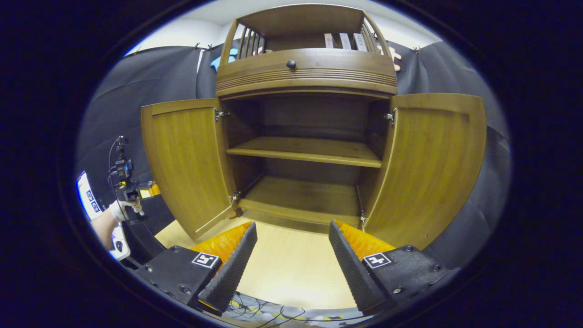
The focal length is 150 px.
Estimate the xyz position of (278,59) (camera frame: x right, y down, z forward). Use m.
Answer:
(-0.034, -0.305, 0.267)

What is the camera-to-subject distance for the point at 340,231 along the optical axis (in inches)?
4.59

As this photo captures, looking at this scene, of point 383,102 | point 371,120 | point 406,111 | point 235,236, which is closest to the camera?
point 235,236

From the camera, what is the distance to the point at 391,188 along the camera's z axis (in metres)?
0.27

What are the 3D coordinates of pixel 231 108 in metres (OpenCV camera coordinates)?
(-0.206, -0.227, 0.426)

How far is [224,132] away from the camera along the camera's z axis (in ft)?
1.39

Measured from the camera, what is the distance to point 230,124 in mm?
444

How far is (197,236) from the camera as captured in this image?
14.67 inches

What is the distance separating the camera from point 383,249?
0.07 metres

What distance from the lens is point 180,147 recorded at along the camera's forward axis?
0.961 ft

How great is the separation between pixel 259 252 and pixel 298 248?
139 mm

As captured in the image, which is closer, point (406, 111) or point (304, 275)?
point (406, 111)

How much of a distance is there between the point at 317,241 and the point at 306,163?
401mm

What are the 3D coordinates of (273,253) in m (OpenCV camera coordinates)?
(-0.063, 0.334, 0.419)

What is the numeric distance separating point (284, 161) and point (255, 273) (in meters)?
0.57

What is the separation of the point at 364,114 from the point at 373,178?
311mm

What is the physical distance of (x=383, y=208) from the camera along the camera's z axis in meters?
0.29

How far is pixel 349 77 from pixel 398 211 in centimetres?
34.0

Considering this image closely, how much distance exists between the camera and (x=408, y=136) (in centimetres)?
20.3

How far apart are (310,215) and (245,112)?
19.95 inches

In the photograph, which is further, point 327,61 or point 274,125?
point 274,125

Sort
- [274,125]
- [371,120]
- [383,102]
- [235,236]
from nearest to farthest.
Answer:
[235,236] → [383,102] → [371,120] → [274,125]

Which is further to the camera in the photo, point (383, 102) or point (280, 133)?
point (280, 133)
